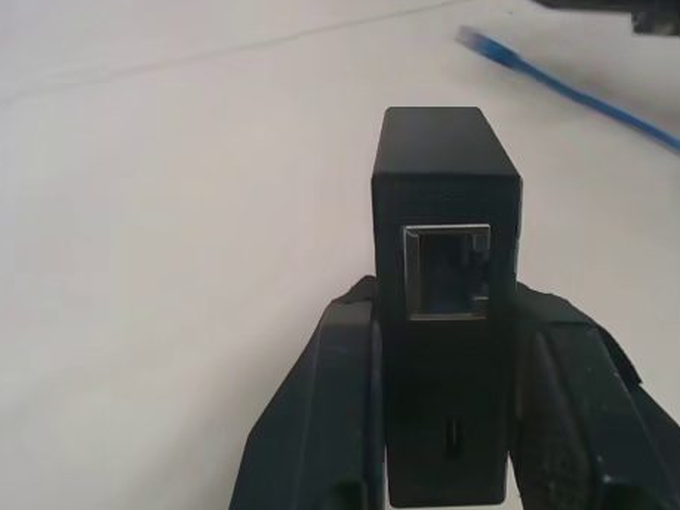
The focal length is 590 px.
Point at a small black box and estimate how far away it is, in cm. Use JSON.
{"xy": [445, 183], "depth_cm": 7.7}
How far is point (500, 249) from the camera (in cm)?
7.9
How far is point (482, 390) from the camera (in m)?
0.08
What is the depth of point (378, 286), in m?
0.08
